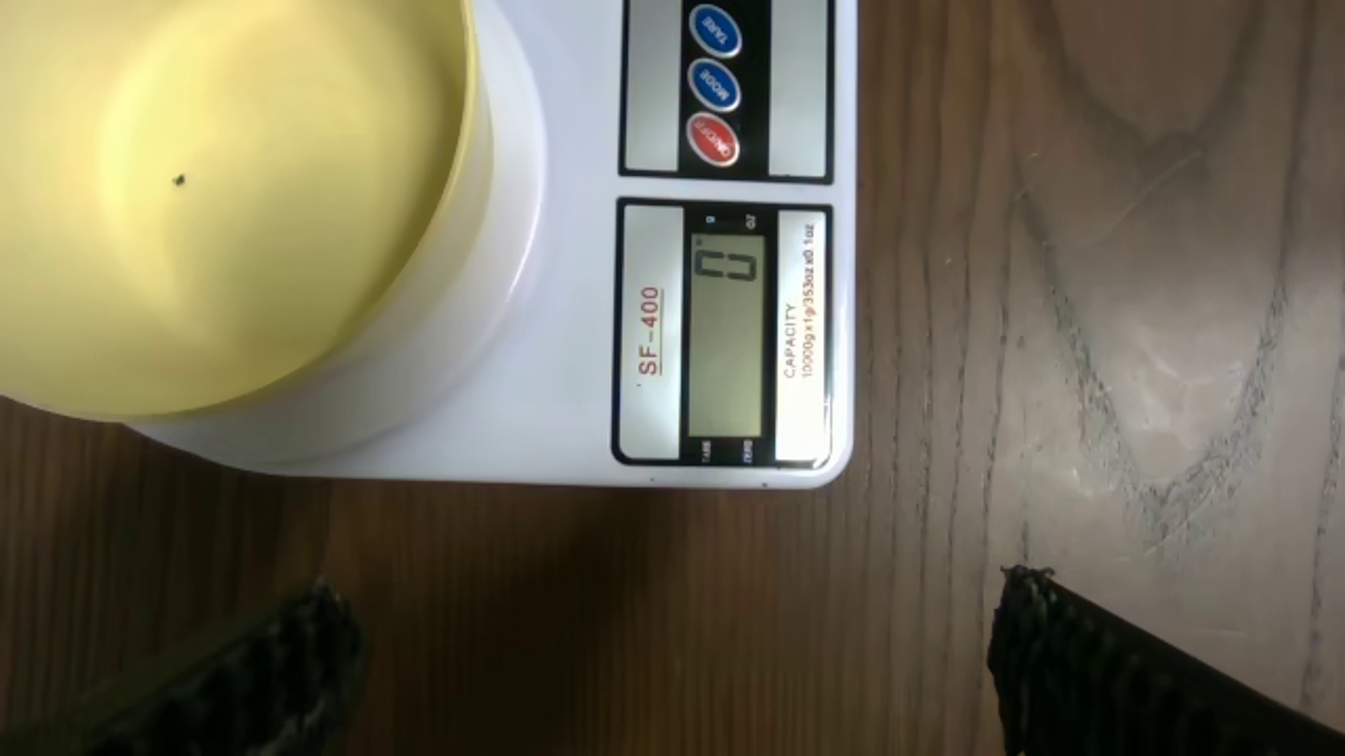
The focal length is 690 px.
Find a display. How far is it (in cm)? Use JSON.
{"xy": [726, 255], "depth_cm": 17.6}
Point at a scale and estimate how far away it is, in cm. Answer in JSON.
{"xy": [627, 358], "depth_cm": 17.4}
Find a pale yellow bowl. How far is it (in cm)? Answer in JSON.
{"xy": [236, 133], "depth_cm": 16.0}
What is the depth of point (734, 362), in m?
0.174
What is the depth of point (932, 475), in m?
0.187
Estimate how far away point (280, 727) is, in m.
0.083
